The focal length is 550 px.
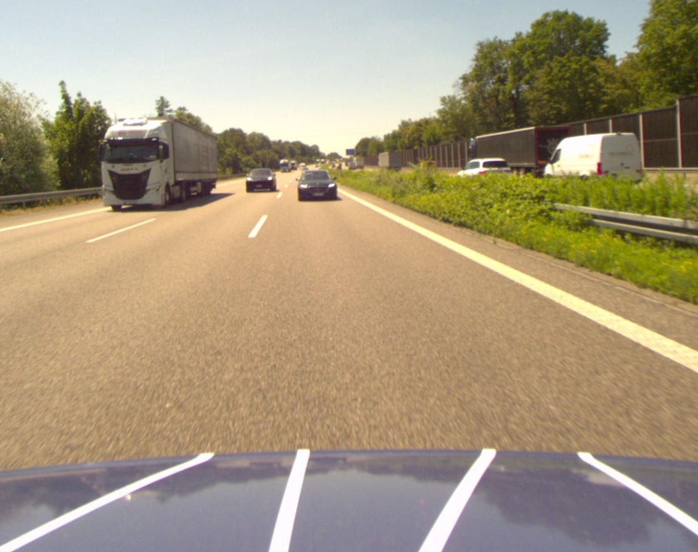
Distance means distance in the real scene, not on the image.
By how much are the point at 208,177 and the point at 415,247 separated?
2495 cm

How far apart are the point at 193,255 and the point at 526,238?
6.35m

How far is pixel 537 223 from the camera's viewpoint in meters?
11.6

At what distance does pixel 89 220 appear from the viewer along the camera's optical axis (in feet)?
62.0

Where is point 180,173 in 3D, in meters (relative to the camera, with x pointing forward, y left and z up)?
(25.46, 8.27, 4.93)

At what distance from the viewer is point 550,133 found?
36.9 m

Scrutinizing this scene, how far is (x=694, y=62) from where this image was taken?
124ft

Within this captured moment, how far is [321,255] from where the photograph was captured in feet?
34.2

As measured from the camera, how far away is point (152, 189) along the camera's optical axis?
72.3 ft

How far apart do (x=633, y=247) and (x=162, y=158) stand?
19015 mm

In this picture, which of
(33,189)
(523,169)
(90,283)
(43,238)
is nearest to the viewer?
(90,283)

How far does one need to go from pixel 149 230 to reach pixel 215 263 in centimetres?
657

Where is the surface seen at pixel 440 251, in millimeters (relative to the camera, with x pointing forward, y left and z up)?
(10436, -1612, 501)

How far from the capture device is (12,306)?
6.89 m

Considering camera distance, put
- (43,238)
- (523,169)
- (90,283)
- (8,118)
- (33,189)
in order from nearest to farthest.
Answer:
(90,283), (43,238), (523,169), (8,118), (33,189)

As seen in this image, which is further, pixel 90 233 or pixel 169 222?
pixel 169 222

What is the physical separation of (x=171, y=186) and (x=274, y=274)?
56.7ft

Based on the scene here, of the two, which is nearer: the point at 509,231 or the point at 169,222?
the point at 509,231

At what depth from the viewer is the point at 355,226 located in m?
15.2

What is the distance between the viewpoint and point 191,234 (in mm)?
14022

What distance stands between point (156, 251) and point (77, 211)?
14554mm

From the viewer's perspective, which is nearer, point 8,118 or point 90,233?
point 90,233

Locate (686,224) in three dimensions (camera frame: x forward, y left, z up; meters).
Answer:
(7.84, -4.52, 0.77)
